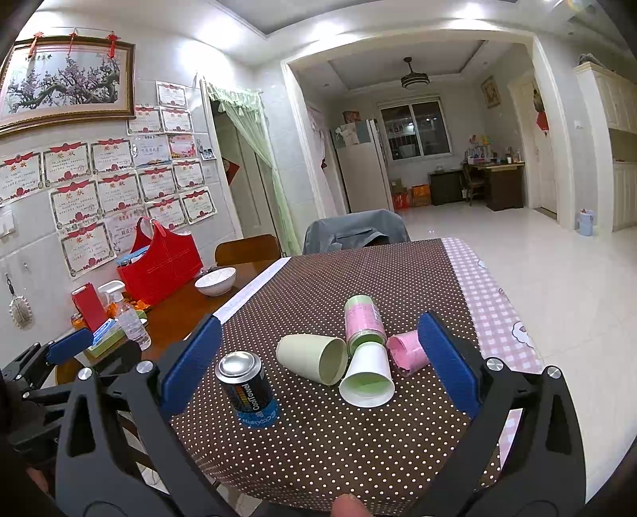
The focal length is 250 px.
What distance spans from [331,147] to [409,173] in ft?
6.412

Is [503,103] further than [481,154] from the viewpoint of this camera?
No

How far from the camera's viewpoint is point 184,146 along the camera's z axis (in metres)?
1.361

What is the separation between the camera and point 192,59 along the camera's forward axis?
4.451 ft

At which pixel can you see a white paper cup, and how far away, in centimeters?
(368, 378), 29.8 centimeters

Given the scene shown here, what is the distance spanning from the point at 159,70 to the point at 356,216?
1643 mm

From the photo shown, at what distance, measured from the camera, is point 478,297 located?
44.3cm

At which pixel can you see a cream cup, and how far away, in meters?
(313, 358), 0.327 meters

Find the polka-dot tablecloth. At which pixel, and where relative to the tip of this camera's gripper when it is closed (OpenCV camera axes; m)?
[319, 446], offset (-0.002, 0.221, 0.110)

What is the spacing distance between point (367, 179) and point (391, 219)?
2.925 meters

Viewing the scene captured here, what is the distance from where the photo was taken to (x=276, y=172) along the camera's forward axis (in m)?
2.501

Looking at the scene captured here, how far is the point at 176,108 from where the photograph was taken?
1.264m

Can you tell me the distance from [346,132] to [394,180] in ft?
5.576

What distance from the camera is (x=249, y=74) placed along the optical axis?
218.2 cm

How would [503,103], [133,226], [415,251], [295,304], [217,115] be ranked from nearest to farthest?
[295,304]
[415,251]
[133,226]
[217,115]
[503,103]

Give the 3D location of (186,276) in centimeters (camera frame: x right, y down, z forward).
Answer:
(-64.6, 14.6, 106.3)

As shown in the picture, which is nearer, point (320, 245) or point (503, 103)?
point (320, 245)

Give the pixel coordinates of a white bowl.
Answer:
[216, 280]

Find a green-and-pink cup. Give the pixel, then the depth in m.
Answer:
[364, 322], 0.385 m

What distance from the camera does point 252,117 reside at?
2.143m

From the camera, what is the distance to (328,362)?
13.84 inches

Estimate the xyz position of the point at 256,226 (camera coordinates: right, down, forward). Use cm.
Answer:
(-70.0, -22.9, 267.5)

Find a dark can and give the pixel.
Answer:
[247,388]
